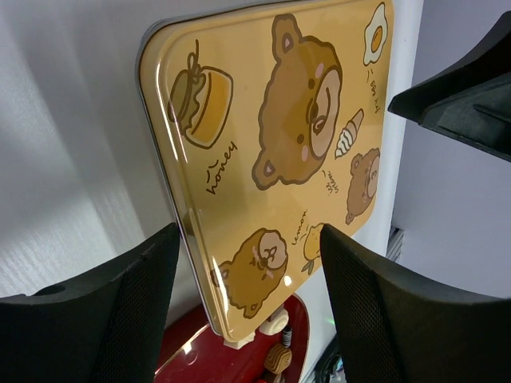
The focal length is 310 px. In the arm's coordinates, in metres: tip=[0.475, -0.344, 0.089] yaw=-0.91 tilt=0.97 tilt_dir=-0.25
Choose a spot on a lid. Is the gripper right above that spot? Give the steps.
Lid: pixel (265, 96)
Going straight down, the gripper lands at: (231, 224)
Gap right in the picture ≈ 0.019 m
Gap up in the picture ≈ 0.060 m
Picture right, in the arm's axes = (cos(yaw), sin(yaw)) = (cos(-0.91), sin(-0.91)) = (0.614, -0.790)
Picture up, in the arm's axes = (-sin(yaw), cos(yaw)) = (0.790, 0.614)
Move = gap right · picture right + gap up · picture up = 0.019 · (0.614, -0.790) + 0.060 · (0.790, 0.614) = (0.059, 0.022) m
Goal = tip + move = (0.475, -0.344) + (0.059, 0.022) = (0.534, -0.322) m
Distance to move = √(0.059² + 0.022²) = 0.063 m
Lined up (within 0.02 m)? 0.063 ≥ 0.02, so no
